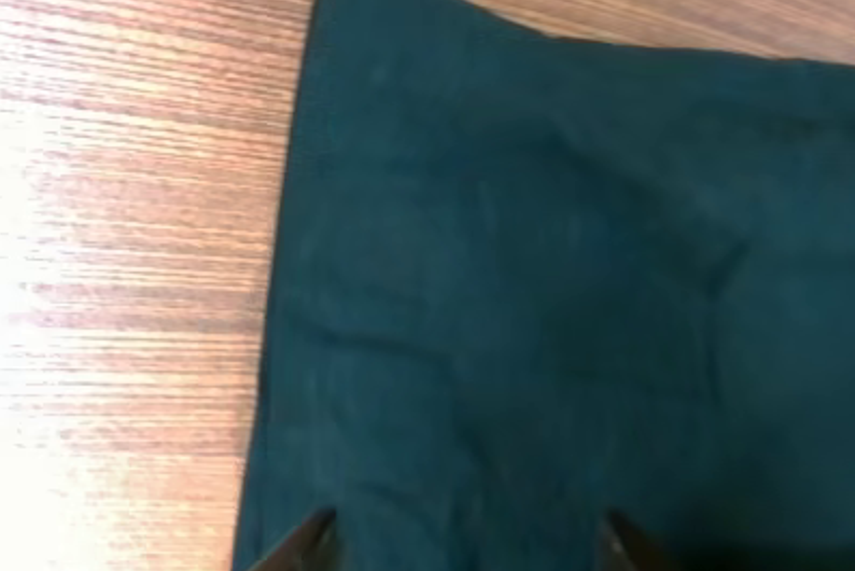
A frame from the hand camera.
Question: What advance is still needed to bring the fingertips level with the dark cloth seen at [735, 294]? No need to be exact. Say it as you would aloud.
Answer: twenty centimetres

Question: For alignment with the dark cloth seen at [735, 294], would you move the gripper left or right?
Answer: right

